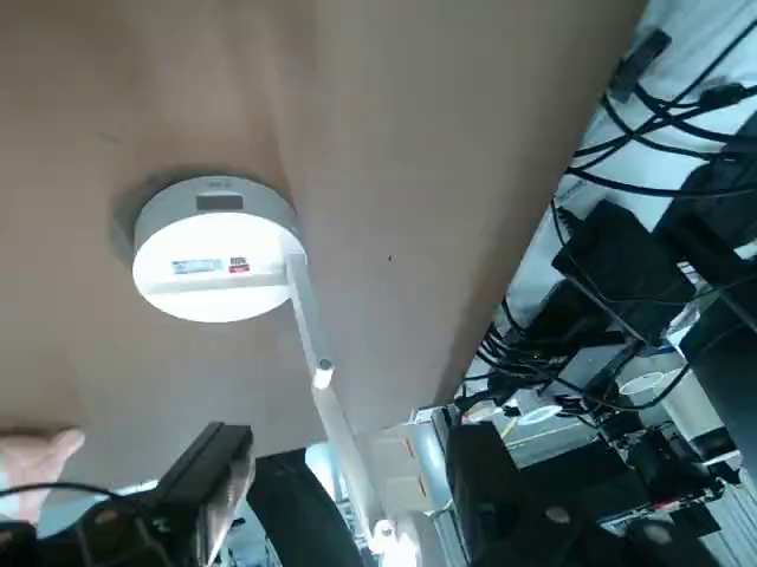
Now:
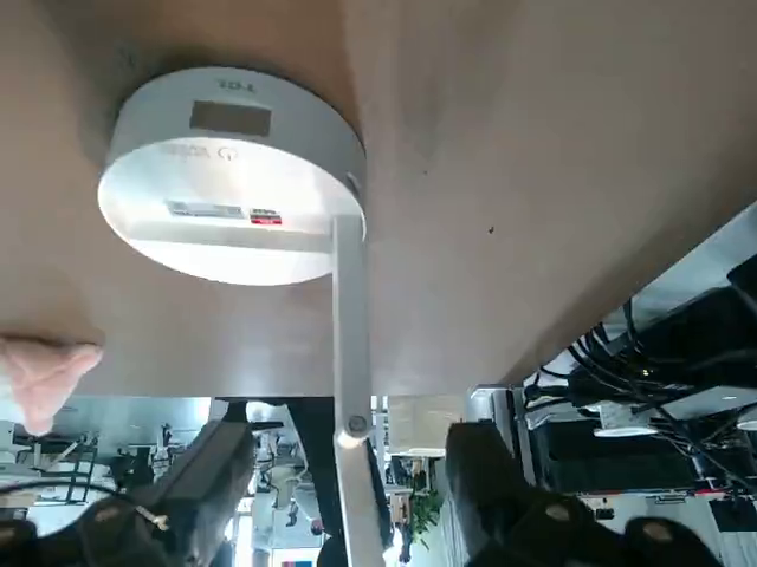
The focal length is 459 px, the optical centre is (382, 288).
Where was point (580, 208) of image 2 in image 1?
[442, 233]
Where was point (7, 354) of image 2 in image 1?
[2, 449]
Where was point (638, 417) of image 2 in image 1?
[542, 396]
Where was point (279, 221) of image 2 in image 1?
[248, 268]
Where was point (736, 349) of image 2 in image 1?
[582, 319]
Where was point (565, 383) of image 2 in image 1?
[486, 386]
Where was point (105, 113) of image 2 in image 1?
[130, 216]
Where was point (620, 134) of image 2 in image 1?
[448, 182]
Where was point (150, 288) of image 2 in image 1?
[138, 354]
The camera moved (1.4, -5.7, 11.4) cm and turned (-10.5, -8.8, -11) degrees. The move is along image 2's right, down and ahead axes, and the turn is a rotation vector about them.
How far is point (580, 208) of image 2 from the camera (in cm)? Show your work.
Same point in image 1: (442, 233)
Lens distortion: small
Without the rotation = (442, 233) rotated by (10.5, 8.8, 11) degrees = (538, 162)
Shift in y = 162 − 208 = -46 px
Pixels from centre = 162 − 288 = -126 px
Depth = (focal length × move down − pixels from centre × move ahead) / shift = (459 × (-5.7) − (-126) × 11.4) / (-46) = (-2616.3 − (-1436.4)) / (-46) = -1179.9 / (-46) = 25.7 cm
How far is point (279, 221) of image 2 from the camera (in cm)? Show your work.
Same point in image 1: (248, 268)
Lens distortion: small
Without the rotation = (248, 268) rotated by (10.5, 8.8, 11) degrees = (333, 166)
Shift in y = 166 − 221 = -55 px
Pixels from centre = 166 − 288 = -122 px
Depth = (focal length × move down − pixels from centre × move ahead) / shift = (459 × (-5.7) − (-122) × 11.4) / (-55) = (-2616.3 − (-1390.8)) / (-55) = -1225.5 / (-55) = 22.3 cm
